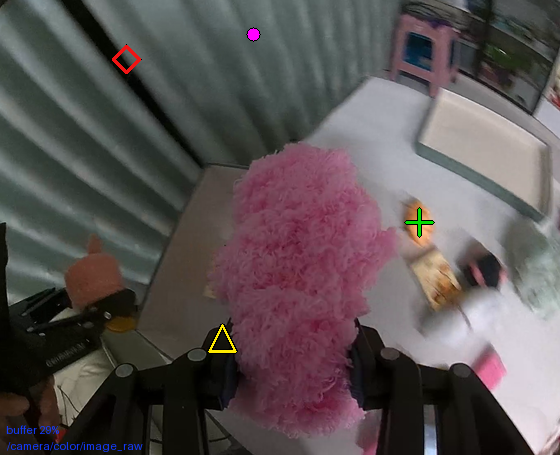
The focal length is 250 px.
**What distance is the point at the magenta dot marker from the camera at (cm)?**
61.5 cm

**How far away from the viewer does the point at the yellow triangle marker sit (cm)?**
8.9 cm

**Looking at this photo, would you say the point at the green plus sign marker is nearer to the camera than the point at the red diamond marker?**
Yes

